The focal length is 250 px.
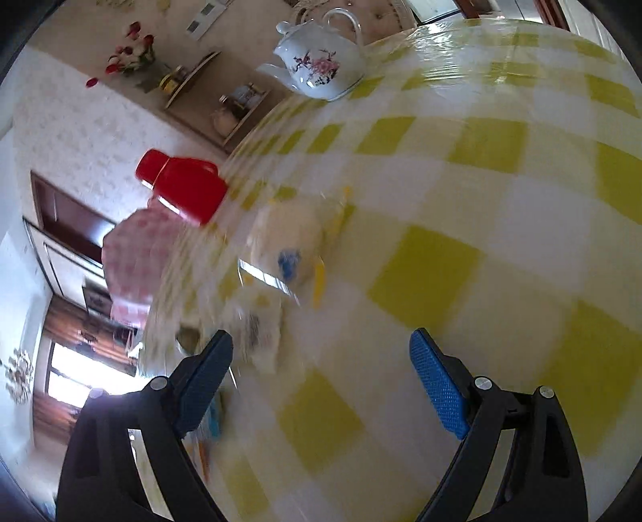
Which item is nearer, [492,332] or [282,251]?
[492,332]

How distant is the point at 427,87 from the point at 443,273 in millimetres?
208

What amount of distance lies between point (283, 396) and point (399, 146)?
0.695 feet

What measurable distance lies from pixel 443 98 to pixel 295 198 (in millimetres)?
187

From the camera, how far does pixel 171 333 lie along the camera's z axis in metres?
0.41

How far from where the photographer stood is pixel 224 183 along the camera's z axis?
0.54 metres

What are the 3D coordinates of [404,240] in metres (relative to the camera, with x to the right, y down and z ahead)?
(0.049, -0.015, 0.141)

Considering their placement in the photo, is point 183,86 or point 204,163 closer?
point 204,163

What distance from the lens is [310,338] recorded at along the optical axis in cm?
16.1

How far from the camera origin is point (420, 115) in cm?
17.8

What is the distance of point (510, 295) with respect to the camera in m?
0.09

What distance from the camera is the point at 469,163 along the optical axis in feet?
0.41

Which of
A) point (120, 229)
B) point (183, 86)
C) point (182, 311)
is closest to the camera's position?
point (182, 311)

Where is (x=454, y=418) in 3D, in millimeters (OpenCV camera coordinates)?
(44, 50, 61)

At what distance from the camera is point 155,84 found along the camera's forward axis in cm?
75.2

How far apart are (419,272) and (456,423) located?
0.08 m

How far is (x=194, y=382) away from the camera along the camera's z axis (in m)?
0.07
